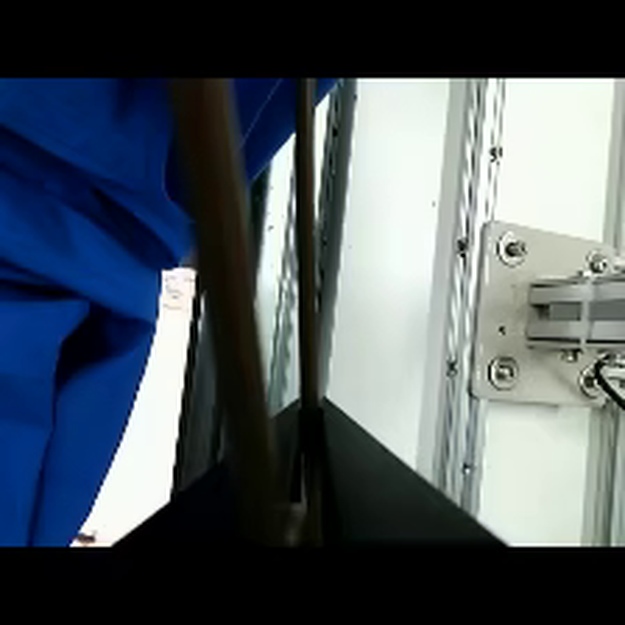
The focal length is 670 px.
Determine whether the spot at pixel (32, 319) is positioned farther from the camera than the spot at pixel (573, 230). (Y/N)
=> N
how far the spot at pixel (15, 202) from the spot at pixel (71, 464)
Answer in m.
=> Roughly 0.102m in a straight line.
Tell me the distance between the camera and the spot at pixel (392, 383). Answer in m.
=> The depth is 0.366m.
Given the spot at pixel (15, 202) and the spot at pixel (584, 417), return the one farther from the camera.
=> The spot at pixel (584, 417) is more distant.
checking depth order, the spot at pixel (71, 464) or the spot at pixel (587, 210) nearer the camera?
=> The spot at pixel (71, 464) is in front.
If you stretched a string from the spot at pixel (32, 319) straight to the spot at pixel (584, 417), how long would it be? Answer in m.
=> 0.337m
